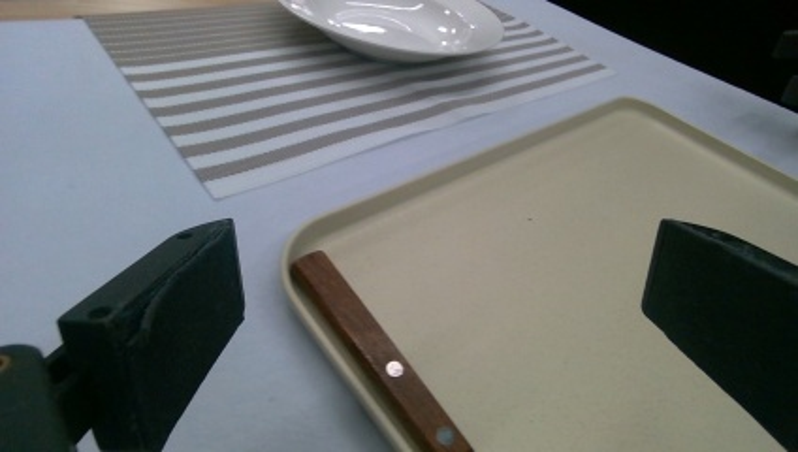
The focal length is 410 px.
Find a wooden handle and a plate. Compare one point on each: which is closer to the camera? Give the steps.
Wooden handle: pixel (428, 424), depth ~ 13.5 cm
Plate: pixel (394, 31), depth ~ 39.6 cm
Compare the depths: 13.5 < 39.6
Answer: wooden handle
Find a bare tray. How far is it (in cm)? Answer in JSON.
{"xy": [492, 258], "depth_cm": 21.2}
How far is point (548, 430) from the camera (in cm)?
15.6
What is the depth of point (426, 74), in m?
0.359
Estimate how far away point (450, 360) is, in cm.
16.8
